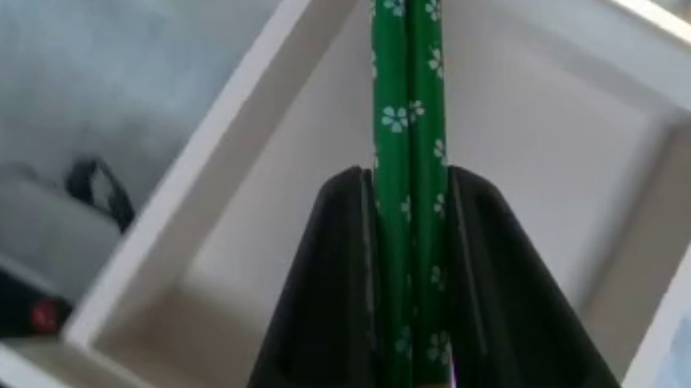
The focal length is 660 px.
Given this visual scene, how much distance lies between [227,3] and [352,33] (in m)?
0.191

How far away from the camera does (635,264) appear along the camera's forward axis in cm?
52.1

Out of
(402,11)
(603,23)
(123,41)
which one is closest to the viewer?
(402,11)

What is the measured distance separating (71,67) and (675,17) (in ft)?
2.800

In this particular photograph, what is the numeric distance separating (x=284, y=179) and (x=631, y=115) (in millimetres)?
342

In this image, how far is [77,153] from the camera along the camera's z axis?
0.949 meters

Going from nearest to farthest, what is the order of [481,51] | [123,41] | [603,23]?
[603,23], [481,51], [123,41]

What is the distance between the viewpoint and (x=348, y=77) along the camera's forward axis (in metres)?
0.608

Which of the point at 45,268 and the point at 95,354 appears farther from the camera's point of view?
the point at 45,268

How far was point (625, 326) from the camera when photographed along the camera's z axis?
478 millimetres

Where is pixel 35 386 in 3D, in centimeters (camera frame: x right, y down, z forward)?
(-17.9, 11.2, 38.1)

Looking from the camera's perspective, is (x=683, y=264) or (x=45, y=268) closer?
(x=683, y=264)

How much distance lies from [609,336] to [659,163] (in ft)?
0.624

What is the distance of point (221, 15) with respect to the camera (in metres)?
0.779

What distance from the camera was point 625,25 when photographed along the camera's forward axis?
1.337ft

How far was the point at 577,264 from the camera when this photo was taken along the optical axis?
0.601m

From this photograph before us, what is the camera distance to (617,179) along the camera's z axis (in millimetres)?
620

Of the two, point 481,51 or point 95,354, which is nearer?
point 95,354

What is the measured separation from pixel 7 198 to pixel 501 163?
20.54 inches

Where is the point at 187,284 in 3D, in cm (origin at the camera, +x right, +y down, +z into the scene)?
(-13.9, 7.9, 58.2)

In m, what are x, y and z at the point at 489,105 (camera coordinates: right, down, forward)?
(0.136, -0.084, 0.623)

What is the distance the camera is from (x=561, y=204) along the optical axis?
2.003 feet

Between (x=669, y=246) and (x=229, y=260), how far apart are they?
1.178ft
